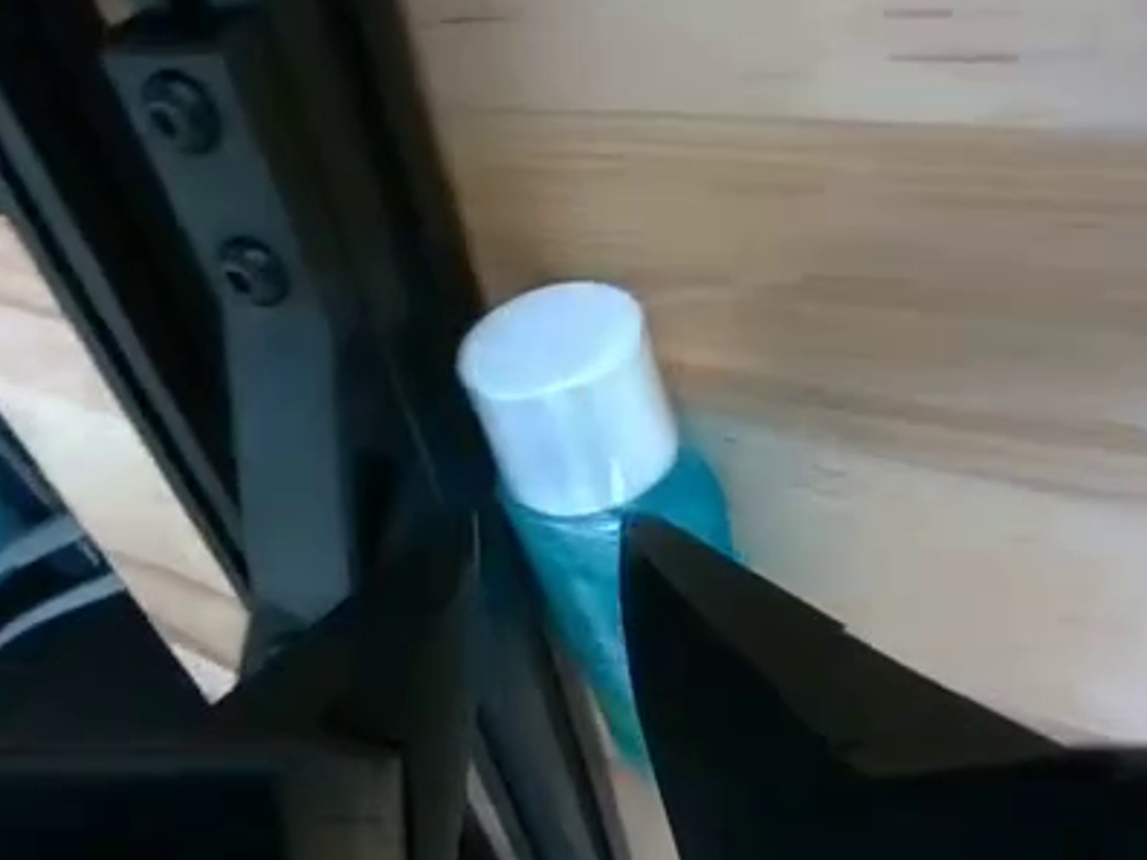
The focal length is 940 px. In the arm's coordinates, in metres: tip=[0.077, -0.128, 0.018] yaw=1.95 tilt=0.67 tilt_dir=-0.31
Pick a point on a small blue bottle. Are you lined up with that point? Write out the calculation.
Small blue bottle: pixel (560, 374)
Spot straight below the gripper: (574, 501)
Offset right in the image ≈ -0.006 m
Offset up in the image ≈ 0.014 m
Image right, in the arm's axes = (cos(yaw), sin(yaw)) = (cos(1.95), sin(1.95)) = (-0.370, 0.929)
Image up, in the arm's axes = (-sin(yaw), cos(yaw)) = (-0.929, -0.370)
Move = offset right × image right + offset up × image up = -0.006 × (-0.370, 0.929) + 0.014 × (-0.929, -0.370) = (-0.011, -0.011) m
Goal = tip + move = (0.077, -0.128) + (-0.011, -0.011) = (0.066, -0.139) m
Distance to move = √((-0.011)² + (-0.011)²) = 0.016 m
Lined up (within 0.02 m)? 0.016 < 0.02, so yes
